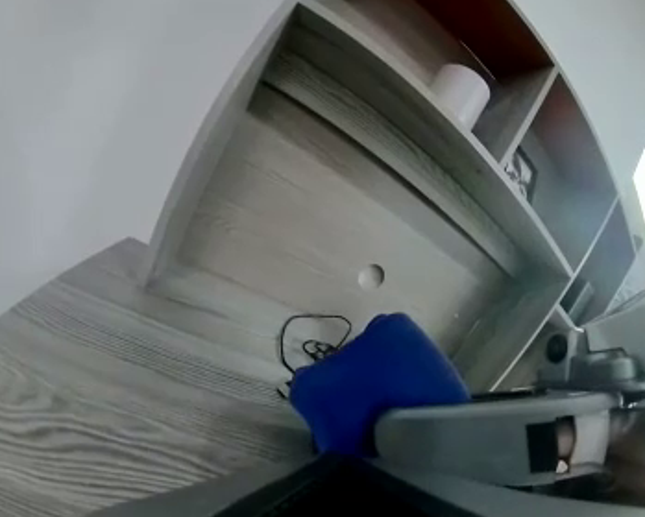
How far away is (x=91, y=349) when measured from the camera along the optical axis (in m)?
0.162

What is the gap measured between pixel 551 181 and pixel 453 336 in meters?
0.427

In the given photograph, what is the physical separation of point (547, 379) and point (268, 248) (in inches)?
15.46

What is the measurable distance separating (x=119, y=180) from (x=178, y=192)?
200 millimetres

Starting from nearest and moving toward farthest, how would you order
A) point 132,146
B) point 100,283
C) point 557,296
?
point 100,283
point 132,146
point 557,296

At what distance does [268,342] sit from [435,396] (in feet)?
0.768

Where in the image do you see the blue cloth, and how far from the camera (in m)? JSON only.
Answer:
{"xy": [374, 377], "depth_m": 0.122}

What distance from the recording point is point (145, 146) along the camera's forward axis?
1.213ft

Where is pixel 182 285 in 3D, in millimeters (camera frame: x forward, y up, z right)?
(333, -29, -177)

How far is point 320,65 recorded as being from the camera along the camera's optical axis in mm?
357

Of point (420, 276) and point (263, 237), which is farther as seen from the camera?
point (420, 276)

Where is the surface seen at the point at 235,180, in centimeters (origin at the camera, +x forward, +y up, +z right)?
(40.2, 11.6, -12.4)

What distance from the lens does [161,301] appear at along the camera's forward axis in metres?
0.272

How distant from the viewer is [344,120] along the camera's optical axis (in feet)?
1.304

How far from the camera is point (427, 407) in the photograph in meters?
0.098

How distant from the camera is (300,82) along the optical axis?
1.214 feet

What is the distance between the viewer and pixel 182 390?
176 mm

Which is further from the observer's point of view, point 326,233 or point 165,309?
point 326,233
